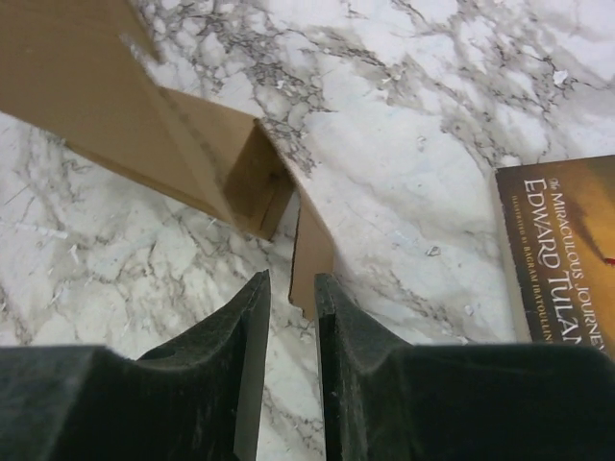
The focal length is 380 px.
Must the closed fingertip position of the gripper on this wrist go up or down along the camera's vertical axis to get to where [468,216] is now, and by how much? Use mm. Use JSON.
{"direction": "up", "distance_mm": 28}

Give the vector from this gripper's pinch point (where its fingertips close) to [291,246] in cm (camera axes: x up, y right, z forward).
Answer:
(0.8, -0.6, 12.0)

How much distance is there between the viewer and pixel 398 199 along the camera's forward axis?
10.25 inches

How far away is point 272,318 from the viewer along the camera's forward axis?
25.7 cm

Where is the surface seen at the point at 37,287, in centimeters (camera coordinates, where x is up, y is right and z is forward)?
(-4.7, -22.8, 31.4)

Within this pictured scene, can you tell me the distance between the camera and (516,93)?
0.26m

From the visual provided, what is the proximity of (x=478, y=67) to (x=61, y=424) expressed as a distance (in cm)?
31.4

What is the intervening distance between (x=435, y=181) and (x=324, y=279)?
15.7cm

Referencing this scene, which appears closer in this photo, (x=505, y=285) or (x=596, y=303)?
(x=596, y=303)

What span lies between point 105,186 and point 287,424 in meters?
0.25

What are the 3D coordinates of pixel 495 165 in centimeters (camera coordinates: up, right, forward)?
(4.4, 12.4, 25.1)

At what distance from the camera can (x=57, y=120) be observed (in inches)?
8.90

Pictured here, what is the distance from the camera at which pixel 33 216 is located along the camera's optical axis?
339 mm

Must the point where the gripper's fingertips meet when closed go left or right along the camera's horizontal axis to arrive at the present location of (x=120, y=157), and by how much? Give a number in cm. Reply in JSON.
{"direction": "left", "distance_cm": 10.4}

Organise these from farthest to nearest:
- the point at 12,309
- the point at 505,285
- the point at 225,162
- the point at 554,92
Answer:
the point at 12,309 > the point at 554,92 > the point at 505,285 > the point at 225,162

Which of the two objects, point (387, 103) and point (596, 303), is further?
point (387, 103)

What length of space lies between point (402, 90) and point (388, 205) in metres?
0.09

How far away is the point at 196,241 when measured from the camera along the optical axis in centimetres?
29.0

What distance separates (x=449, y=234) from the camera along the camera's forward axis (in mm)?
245

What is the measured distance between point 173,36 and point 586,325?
15.78 inches

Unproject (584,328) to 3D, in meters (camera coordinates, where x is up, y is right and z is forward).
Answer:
(-0.050, 0.143, 0.193)

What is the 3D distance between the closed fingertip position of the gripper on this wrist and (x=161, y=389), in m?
0.10

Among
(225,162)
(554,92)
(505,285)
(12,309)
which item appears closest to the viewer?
(225,162)

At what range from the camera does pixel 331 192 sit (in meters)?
0.27

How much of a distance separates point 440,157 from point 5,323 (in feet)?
1.22

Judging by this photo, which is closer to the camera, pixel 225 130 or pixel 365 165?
pixel 225 130

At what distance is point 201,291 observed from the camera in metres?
0.28
